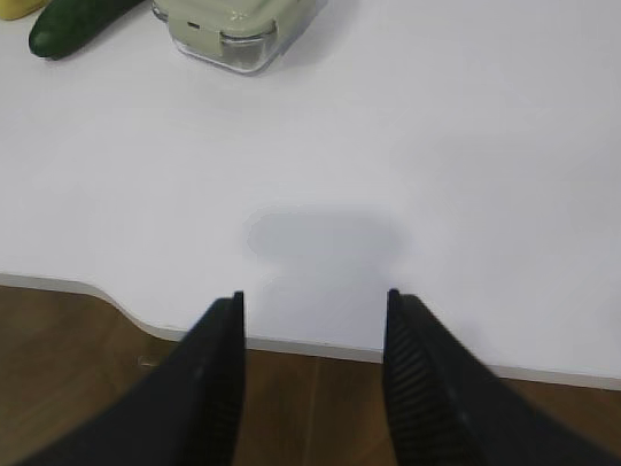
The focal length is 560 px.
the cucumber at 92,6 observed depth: 46.6 centimetres
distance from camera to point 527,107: 43.8 centimetres
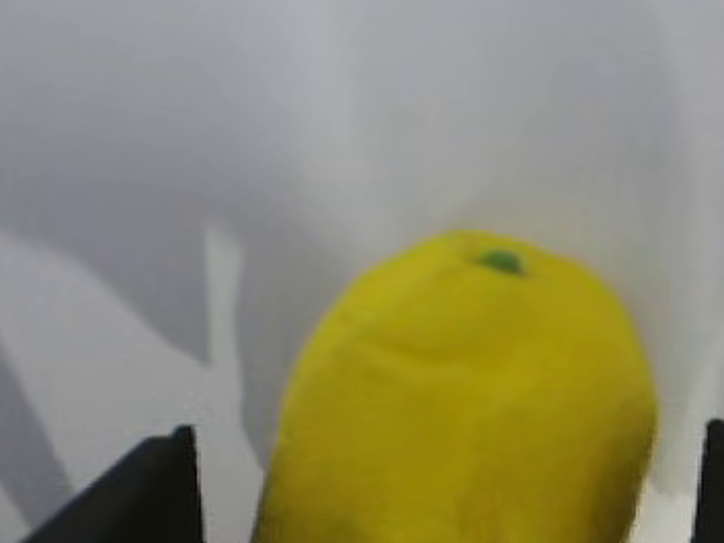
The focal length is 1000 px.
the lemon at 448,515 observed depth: 9.7 centimetres
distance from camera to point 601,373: 10.6 centimetres
